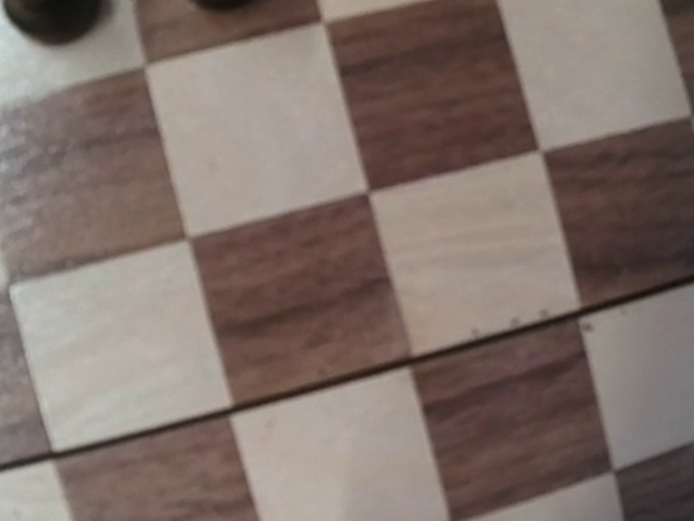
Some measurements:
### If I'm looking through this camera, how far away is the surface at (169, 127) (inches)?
5.1 inches

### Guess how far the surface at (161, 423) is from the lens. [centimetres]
12.8 centimetres

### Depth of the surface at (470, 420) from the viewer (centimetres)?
13.3 centimetres

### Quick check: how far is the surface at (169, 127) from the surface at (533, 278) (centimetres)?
6.6 centimetres

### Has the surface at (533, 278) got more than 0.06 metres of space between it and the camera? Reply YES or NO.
YES

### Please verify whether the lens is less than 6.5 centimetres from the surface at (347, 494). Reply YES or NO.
NO

